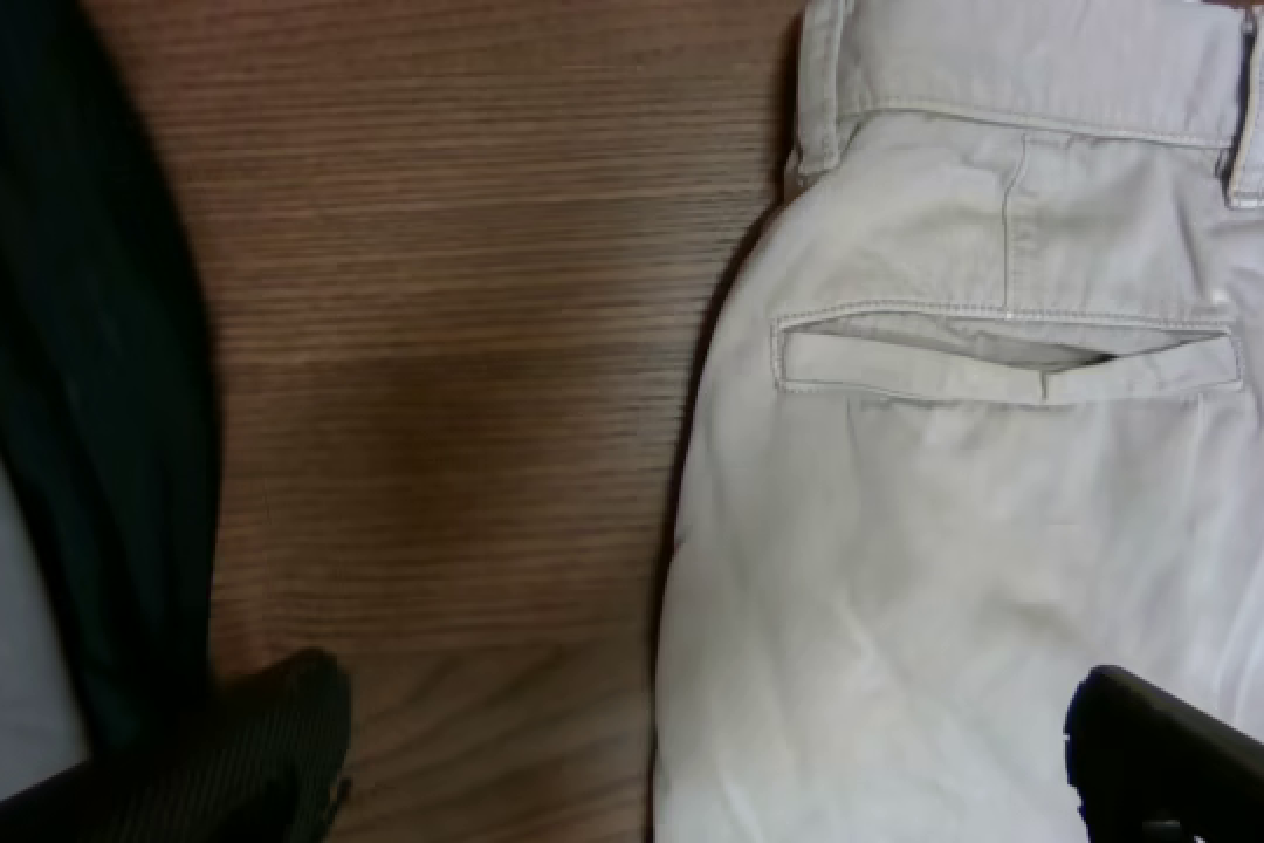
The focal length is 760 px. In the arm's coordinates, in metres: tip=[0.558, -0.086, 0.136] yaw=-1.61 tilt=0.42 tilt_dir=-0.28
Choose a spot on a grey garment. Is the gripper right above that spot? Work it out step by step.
Grey garment: at (22, 724)
Going straight down, the gripper lands at: (664, 512)
Offset right in the image ≈ -0.158 m
Offset up in the image ≈ -0.045 m
Image right, in the arm's axes = (cos(yaw), sin(yaw)) = (cos(-1.61), sin(-1.61)) = (-0.039, -0.999)
Image up, in the arm's axes = (-sin(yaw), cos(yaw)) = (0.999, -0.039)
Move = offset right × image right + offset up × image up = -0.158 × (-0.039, -0.999) + (-0.045) × (0.999, -0.039) = (-0.039, 0.160) m
Target = tip + move = (0.558, -0.086) + (-0.039, 0.160) = (0.519, 0.074) m
Length of the move = √((-0.039)² + 0.160²) = 0.165 m
Lined up (within 0.02 m)? 0.165 ≥ 0.02, so no
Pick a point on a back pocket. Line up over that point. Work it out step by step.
Back pocket: at (928, 354)
Going straight down, the gripper lands at: (664, 512)
Offset right in the image ≈ 0.074 m
Offset up in the image ≈ 0.048 m
Image right, in the arm's axes = (cos(yaw), sin(yaw)) = (cos(-1.61), sin(-1.61)) = (-0.039, -0.999)
Image up, in the arm's axes = (-sin(yaw), cos(yaw)) = (0.999, -0.039)
Move = offset right × image right + offset up × image up = 0.074 × (-0.039, -0.999) + 0.048 × (0.999, -0.039) = (0.045, -0.076) m
Target = tip + move = (0.558, -0.086) + (0.045, -0.076) = (0.603, -0.162) m
Length of the move = √(0.045² + (-0.076)²) = 0.088 m
Lined up before moving (within 0.02 m)? 0.088 ≥ 0.02, so no
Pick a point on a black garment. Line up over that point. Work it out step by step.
Black garment: at (85, 317)
Going straight down, the gripper lands at: (664, 512)
Offset right in the image ≈ -0.147 m
Offset up in the image ≈ 0.054 m
Image right, in the arm's axes = (cos(yaw), sin(yaw)) = (cos(-1.61), sin(-1.61)) = (-0.039, -0.999)
Image up, in the arm's axes = (-sin(yaw), cos(yaw)) = (0.999, -0.039)
Move = offset right × image right + offset up × image up = -0.147 × (-0.039, -0.999) + 0.054 × (0.999, -0.039) = (0.060, 0.145) m
Target = tip + move = (0.558, -0.086) + (0.060, 0.145) = (0.618, 0.059) m
Length of the move = √(0.060² + 0.145²) = 0.157 m
Lined up before moving (within 0.02 m)? 0.157 ≥ 0.02, so no
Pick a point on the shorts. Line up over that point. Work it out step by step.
Shorts: at (1073, 453)
Going straight down, the gripper lands at: (664, 512)
Offset right in the image ≈ 0.122 m
Offset up in the image ≈ 0.020 m
Image right, in the arm's axes = (cos(yaw), sin(yaw)) = (cos(-1.61), sin(-1.61)) = (-0.039, -0.999)
Image up, in the arm's axes = (-sin(yaw), cos(yaw)) = (0.999, -0.039)
Move = offset right × image right + offset up × image up = 0.122 × (-0.039, -0.999) + 0.020 × (0.999, -0.039) = (0.015, -0.123) m
Target = tip + move = (0.558, -0.086) + (0.015, -0.123) = (0.573, -0.209) m
Length of the move = √(0.015² + (-0.123)²) = 0.124 m
Lined up before moving (within 0.02 m)? 0.124 ≥ 0.02, so no
